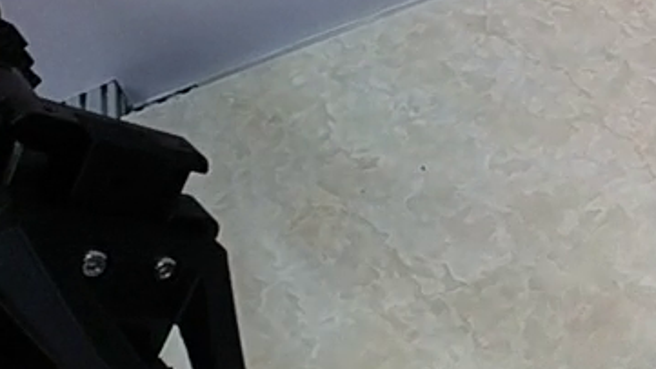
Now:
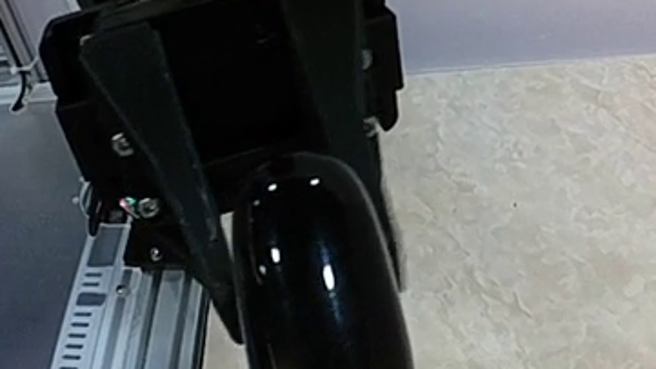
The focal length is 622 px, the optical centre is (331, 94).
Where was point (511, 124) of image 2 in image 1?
[400, 80]
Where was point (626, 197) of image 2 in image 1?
[538, 127]
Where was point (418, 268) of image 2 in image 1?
[340, 263]
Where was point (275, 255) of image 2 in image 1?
moved
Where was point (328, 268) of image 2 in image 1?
moved
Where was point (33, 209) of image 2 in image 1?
out of view
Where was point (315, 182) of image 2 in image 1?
moved
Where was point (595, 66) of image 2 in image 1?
out of view
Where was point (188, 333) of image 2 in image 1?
out of view
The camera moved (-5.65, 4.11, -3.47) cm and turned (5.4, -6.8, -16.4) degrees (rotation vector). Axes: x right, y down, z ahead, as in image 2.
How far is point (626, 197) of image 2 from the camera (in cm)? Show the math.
Same point in image 1: (538, 127)
Lens distortion: too large to triangulate
Depth: about 54.7 cm
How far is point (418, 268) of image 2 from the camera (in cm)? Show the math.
Same point in image 1: (340, 263)
Lens distortion: small
Corrected for the turn = (340, 263) rotated by (-5.4, 6.8, 16.4) degrees = (356, 334)
Disparity in y = 334 - 268 = 66 px
Pixels from centre = 334 - 94 = 240 px
Depth = (focal length * move down - pixels from centre * move ahead) / disparity = (622 * 4.11 - 240 * (-3.47)) / 66 = (2556.42 - (-832.8)) / 66 = 3389.22 / 66 = 51.4 cm
